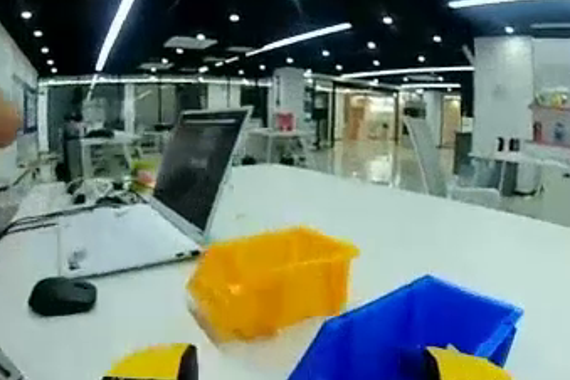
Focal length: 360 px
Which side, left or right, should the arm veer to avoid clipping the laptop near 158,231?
right
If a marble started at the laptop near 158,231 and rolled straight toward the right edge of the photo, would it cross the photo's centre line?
yes
